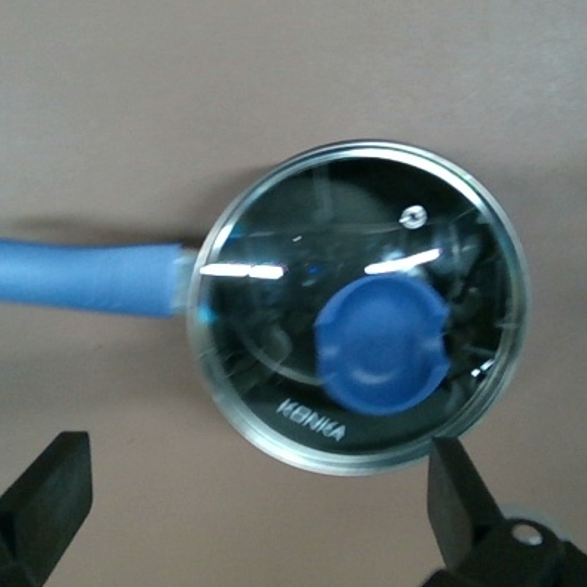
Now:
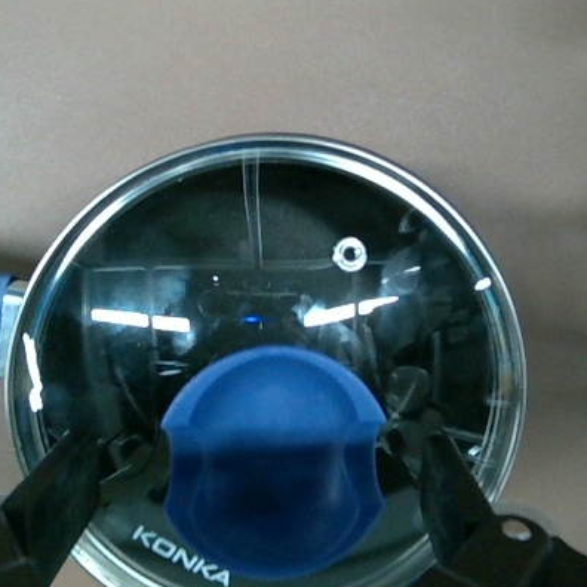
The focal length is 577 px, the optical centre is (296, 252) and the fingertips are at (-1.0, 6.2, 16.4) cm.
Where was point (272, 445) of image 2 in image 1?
[382, 333]
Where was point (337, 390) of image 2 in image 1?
[418, 298]
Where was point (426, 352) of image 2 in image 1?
[462, 286]
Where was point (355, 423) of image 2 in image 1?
[430, 317]
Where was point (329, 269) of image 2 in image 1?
[398, 229]
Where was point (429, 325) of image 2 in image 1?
[464, 267]
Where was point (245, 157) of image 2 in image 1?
[339, 157]
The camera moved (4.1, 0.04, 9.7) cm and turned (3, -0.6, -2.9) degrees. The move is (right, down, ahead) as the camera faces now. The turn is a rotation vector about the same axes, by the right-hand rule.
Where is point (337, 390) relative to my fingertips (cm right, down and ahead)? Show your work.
Match in image 1: (418, 298)
Lens distortion: small
Without the rotation = (418, 298) rotated by (-3, 0.6, 2.9) degrees = (422, 335)
Shift in x = 422 - 337 = 85 px
Pixels from centre = 422 - 296 = 126 px
Depth = (focal length * move right - pixels from centre * move ahead) / shift = (577 * 4.1 - 126 * 9.7) / 85 = (2365.7 - 1222.2) / 85 = 1143.5 / 85 = 13.5 cm
Right of the camera = (x - centre x) * depth / focal length = (337 - 296) * 13.5 / 577 = 1.0 cm
Down from the camera = (y - centre y) * depth / focal length = (390 - 252) * 13.5 / 577 = 3.2 cm
Offset = (right, down, depth) - fingertips = (1.0, 3.2, 13.5) - (-1.0, 6.2, 16.4) = (2.0, -3.0, -2.9) cm
If I closed now, would that point be between the fingertips? no
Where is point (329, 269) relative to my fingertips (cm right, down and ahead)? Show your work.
Match in image 1: (398, 229)
Lens distortion: small
Without the rotation = (398, 229) rotated by (-3, 0.6, 2.9) degrees = (404, 265)
Shift in x = 404 - 329 = 75 px
Pixels from centre = 404 - 296 = 108 px
Depth = (focal length * move right - pixels from centre * move ahead) / shift = (577 * 4.1 - 108 * 9.7) / 75 = (2365.7 - 1047.6) / 75 = 1318.1 / 75 = 17.6 cm
Right of the camera = (x - centre x) * depth / focal length = (329 - 296) * 17.6 / 577 = 1.0 cm
Down from the camera = (y - centre y) * depth / focal length = (269 - 252) * 17.6 / 577 = 0.5 cm
Offset = (right, down, depth) - fingertips = (1.0, 0.5, 17.6) - (-1.0, 6.2, 16.4) = (2.0, -5.7, 1.2) cm
If I closed now, would that point be between the fingertips? no
